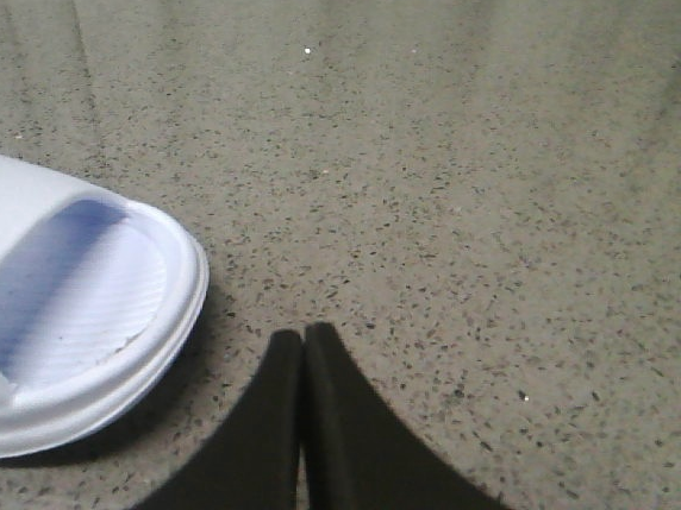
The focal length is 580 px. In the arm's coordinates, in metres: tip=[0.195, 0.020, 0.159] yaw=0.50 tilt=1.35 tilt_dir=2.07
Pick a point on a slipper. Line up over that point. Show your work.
Slipper: pixel (37, 319)
Going straight down, the gripper lands at: (311, 503)
Offset right in the image ≈ -0.074 m
Offset up in the image ≈ 0.039 m
Image right, in the arm's axes = (cos(yaw), sin(yaw)) = (cos(0.50), sin(0.50)) = (0.878, 0.479)
Image up, in the arm's axes = (-sin(yaw), cos(yaw)) = (-0.479, 0.878)
Move = offset right * image right + offset up * image up = -0.074 * (0.878, 0.479) + 0.039 * (-0.479, 0.878) = (-0.084, -0.001) m
Target = tip + move = (0.195, 0.020) + (-0.084, -0.001) = (0.111, 0.019) m
Distance to move = sqrt((-0.084)^2 + (-0.001)^2) = 0.084 m
Lined up already (within 0.02 m)? 0.084 >= 0.02, so no
